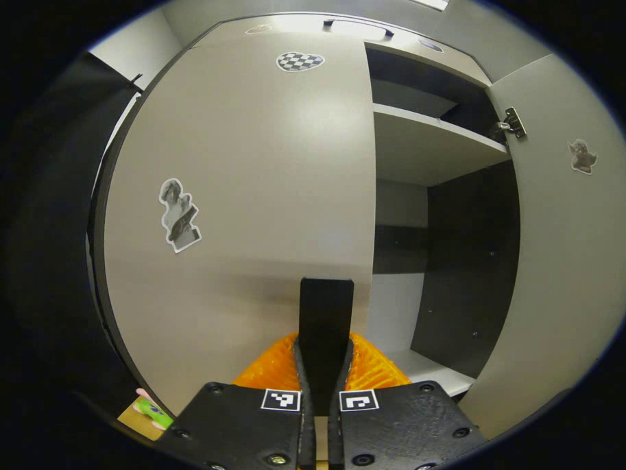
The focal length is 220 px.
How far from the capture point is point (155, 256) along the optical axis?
14.1 centimetres

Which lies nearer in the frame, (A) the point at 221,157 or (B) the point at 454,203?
(A) the point at 221,157

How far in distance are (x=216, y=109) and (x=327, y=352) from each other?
0.22m

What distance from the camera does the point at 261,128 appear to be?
0.15m

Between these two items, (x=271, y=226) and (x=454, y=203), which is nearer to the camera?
(x=271, y=226)

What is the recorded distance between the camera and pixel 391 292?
460mm

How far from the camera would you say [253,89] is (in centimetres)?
15.1

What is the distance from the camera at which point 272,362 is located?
0.315 ft

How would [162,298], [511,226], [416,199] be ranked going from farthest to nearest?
[416,199] > [511,226] > [162,298]

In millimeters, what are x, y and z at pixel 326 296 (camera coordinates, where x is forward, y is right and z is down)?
(120, 7, 40)

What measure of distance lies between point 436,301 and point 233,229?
1.434 ft

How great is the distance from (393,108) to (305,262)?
7.58 inches

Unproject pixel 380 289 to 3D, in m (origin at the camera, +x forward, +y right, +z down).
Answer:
(0.459, 0.149, 0.139)

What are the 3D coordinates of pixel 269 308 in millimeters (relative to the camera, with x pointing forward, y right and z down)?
(146, -31, 59)

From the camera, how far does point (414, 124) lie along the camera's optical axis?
190 millimetres

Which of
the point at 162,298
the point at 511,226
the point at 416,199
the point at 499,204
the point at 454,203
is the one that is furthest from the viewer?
the point at 416,199

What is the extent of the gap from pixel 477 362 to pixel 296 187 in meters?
0.40

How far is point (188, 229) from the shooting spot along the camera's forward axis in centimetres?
14.3

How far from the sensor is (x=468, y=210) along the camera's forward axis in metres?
0.31

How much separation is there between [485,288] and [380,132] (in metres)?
0.30

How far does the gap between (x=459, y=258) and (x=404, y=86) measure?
36.7 centimetres

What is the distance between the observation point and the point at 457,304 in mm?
324

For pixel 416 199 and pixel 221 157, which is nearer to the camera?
pixel 221 157
